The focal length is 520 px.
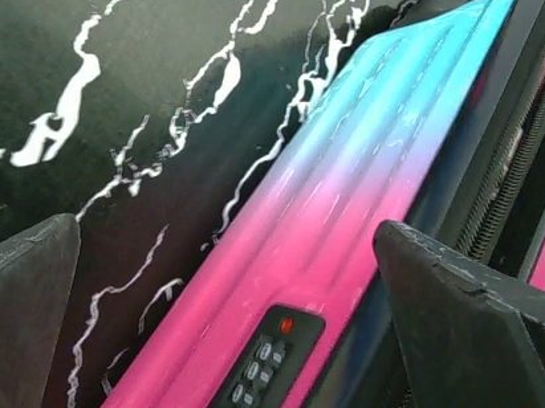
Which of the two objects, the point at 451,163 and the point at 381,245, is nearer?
the point at 381,245

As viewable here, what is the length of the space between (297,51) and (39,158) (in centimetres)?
14.8

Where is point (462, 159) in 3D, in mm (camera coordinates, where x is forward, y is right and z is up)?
(186, 67, 16)

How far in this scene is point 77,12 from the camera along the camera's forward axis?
0.191 meters

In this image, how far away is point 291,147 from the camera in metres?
0.258

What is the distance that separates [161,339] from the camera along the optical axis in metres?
0.200

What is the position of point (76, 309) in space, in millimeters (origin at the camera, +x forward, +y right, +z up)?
(198, -76, -41)

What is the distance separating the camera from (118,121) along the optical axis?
20.6 centimetres

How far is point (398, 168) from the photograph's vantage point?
7.94 inches

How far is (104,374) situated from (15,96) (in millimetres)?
114

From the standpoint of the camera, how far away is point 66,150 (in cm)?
19.2

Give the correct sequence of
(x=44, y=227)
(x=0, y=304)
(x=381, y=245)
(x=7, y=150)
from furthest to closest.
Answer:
(x=7, y=150) → (x=381, y=245) → (x=44, y=227) → (x=0, y=304)

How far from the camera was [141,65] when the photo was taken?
211mm

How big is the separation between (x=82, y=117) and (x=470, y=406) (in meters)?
0.162

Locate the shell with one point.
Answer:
(366, 153)

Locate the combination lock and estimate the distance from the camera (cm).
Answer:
(260, 371), 17.1 cm

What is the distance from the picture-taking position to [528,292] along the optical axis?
10.1 cm

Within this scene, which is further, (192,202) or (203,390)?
(192,202)

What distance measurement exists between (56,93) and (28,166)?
0.097 ft
